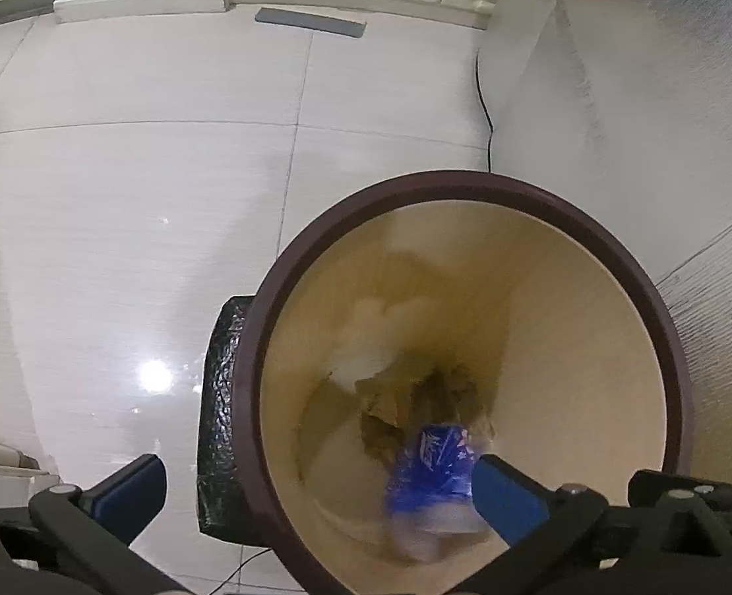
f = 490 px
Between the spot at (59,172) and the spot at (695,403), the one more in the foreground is the spot at (695,403).
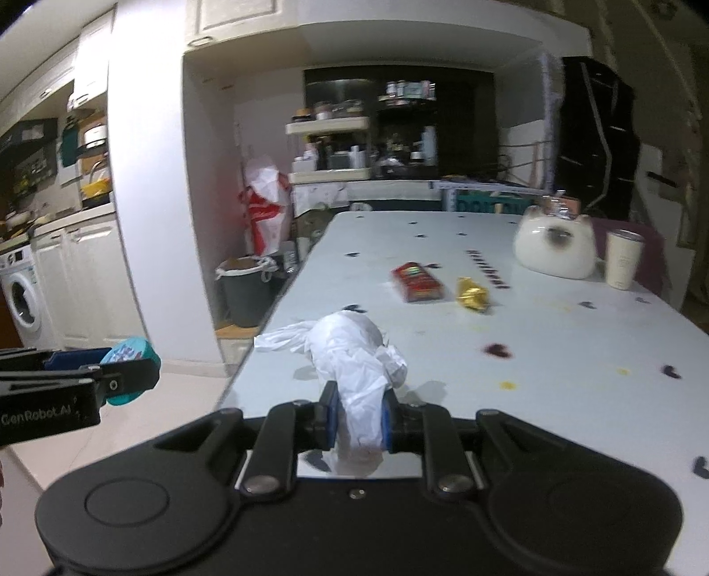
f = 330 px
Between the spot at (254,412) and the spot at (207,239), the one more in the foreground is the spot at (254,412).
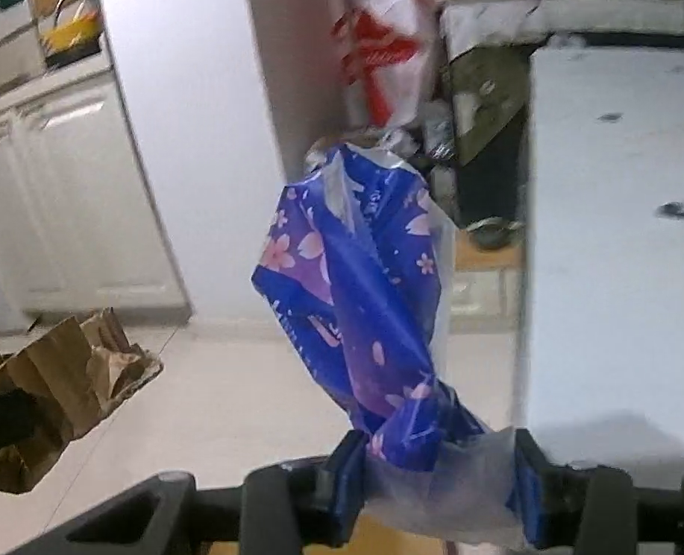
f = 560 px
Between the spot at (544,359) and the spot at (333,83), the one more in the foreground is the spot at (544,359).
